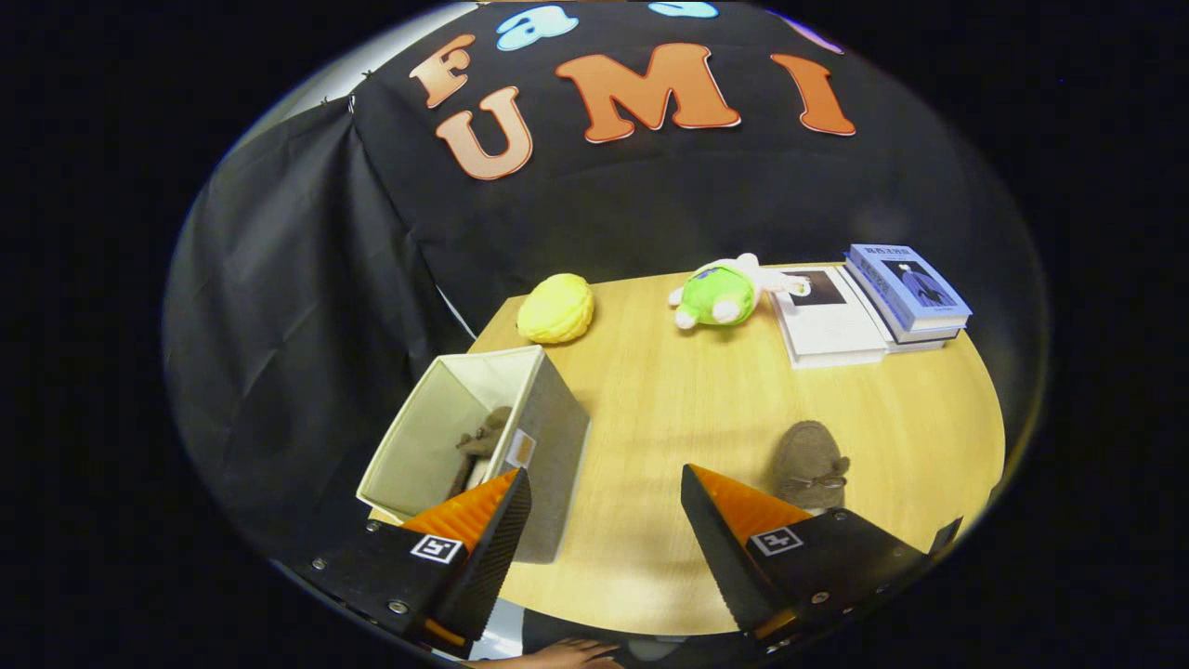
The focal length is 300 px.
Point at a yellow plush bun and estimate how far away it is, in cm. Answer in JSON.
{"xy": [555, 314], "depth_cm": 55.8}
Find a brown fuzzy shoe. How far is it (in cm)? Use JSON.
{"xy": [811, 465], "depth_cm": 22.6}
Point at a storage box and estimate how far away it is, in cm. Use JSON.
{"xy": [472, 382], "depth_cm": 40.4}
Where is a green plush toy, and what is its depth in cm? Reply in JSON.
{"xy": [716, 300], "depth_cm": 42.8}
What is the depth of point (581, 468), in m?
0.381
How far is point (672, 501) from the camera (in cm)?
30.9
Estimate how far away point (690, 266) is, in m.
0.755
